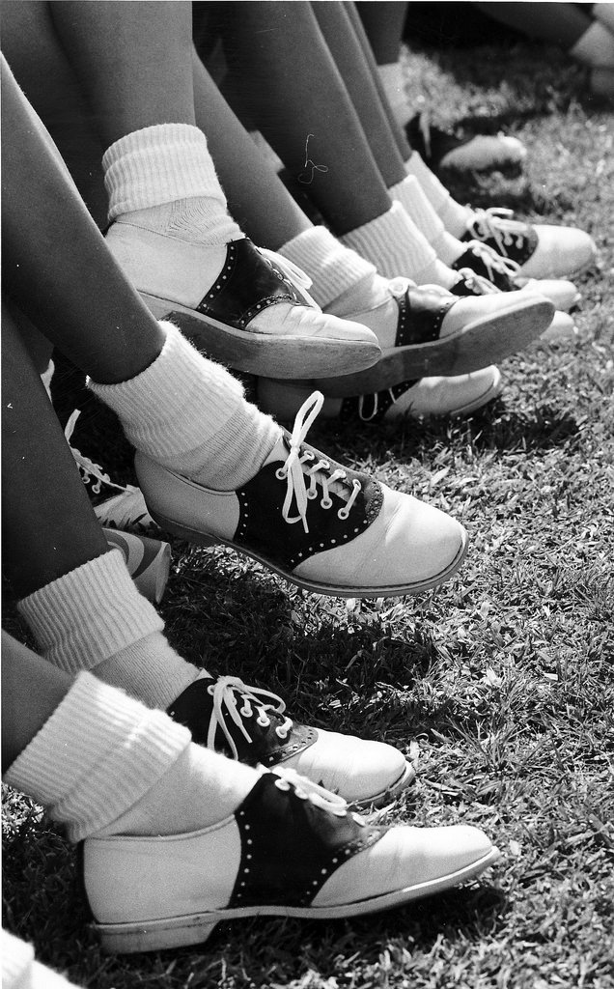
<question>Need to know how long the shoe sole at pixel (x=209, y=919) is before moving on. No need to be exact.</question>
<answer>24 cm</answer>
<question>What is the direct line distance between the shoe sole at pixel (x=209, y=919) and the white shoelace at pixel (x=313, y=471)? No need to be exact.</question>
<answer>33 cm</answer>
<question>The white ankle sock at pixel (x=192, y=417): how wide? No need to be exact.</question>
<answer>8 cm</answer>
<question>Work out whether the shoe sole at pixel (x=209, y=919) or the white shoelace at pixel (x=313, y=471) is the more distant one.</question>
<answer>the white shoelace</answer>
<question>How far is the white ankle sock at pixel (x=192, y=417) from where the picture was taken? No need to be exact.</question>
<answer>109 cm</answer>
